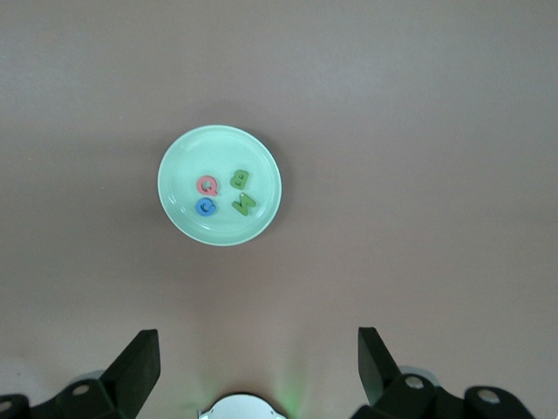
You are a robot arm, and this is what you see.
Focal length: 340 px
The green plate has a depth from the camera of 0.565 m.
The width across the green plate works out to 0.200 m.
